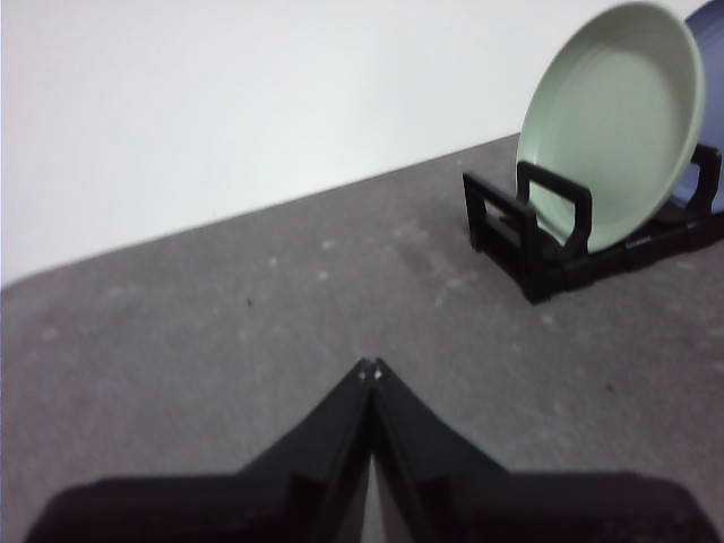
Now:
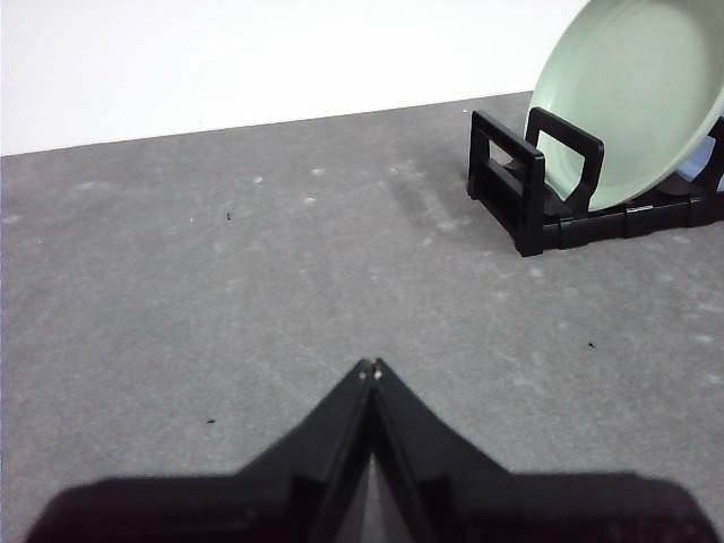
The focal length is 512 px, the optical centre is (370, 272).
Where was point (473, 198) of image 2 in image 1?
[477, 251]
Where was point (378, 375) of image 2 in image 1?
on the gripper
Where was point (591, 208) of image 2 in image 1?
[590, 250]
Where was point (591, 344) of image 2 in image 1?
[609, 387]
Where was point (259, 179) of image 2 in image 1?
[274, 261]
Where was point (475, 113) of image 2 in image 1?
[465, 175]
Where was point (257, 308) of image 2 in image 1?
[285, 392]
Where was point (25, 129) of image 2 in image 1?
[54, 244]
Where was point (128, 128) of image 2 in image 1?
[148, 229]
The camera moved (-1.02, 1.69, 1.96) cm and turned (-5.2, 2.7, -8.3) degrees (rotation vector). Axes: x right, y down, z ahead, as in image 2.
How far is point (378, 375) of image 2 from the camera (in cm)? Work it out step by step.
Same point in image 1: it moves with the camera, so can't triangulate
Depth by eye ~ 11.9 cm
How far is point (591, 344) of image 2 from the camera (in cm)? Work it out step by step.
Same point in image 1: (609, 387)
Lens distortion: small
Without the rotation = (609, 387) rotated by (5.2, -2.7, 8.3) degrees = (561, 368)
Shift in x = 561 - 591 = -30 px
Pixels from centre = 561 - 370 = 191 px
Depth = (focal length * move right - pixels from centre * move ahead) / shift = (512 * (-1.02) - 191 * 1.96) / (-30) = (-522.24 - 374.36) / (-30) = -896.6 / (-30) = 29.9 cm
